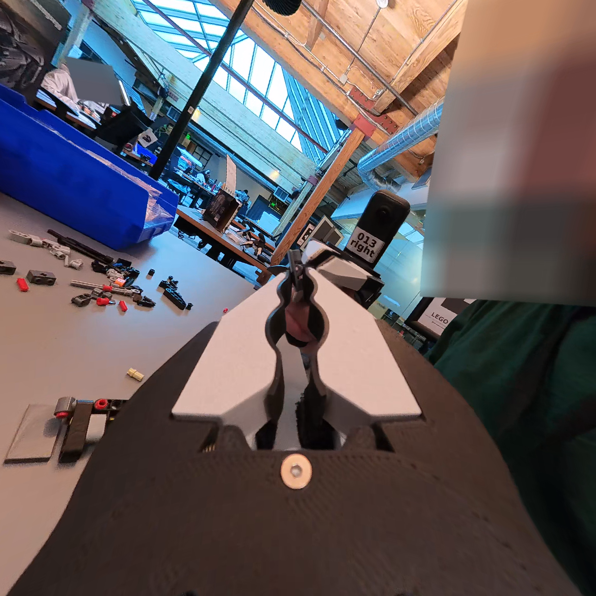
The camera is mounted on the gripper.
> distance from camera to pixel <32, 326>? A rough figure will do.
18 centimetres
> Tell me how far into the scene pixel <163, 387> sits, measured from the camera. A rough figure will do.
7 centimetres
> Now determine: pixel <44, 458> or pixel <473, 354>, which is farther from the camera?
pixel <473, 354>
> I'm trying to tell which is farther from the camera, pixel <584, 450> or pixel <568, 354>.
pixel <568, 354>
